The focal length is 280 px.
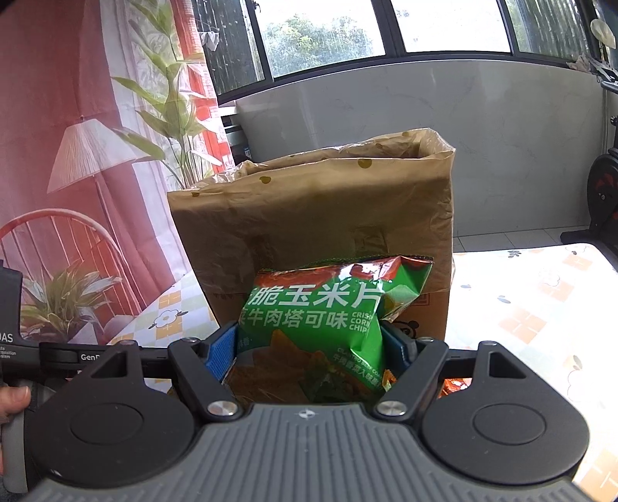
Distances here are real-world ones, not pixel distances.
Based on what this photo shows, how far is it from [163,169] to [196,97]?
0.266m

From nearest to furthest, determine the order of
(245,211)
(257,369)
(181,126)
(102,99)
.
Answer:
(257,369) < (245,211) < (102,99) < (181,126)

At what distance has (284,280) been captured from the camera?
0.136 meters

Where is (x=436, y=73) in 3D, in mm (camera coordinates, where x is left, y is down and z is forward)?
(-648, -905, 1120)

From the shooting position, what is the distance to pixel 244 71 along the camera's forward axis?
4.853ft

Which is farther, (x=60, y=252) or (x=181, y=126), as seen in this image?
(x=181, y=126)

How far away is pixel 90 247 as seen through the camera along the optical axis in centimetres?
46.4

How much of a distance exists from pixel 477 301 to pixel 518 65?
1.494m

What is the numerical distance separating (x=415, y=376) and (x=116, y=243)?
63.3 cm

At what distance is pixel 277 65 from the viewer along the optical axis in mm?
1398

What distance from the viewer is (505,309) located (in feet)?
1.065

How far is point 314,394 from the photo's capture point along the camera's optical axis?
10.8 centimetres

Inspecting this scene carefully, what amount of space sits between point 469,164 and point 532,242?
1.865ft

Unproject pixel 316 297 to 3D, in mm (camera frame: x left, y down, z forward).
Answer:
(-4, 17, 119)

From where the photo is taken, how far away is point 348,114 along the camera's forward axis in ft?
4.387

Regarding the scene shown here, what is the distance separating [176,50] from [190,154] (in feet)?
1.116

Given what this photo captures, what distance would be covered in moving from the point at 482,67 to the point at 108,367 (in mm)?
1677

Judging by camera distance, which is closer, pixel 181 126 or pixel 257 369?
pixel 257 369

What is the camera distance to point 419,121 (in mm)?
1263

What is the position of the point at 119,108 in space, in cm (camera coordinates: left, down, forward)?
(42.5, -33.4, 49.3)

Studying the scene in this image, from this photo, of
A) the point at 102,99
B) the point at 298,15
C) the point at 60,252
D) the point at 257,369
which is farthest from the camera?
the point at 298,15

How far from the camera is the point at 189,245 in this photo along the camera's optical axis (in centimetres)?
32.6
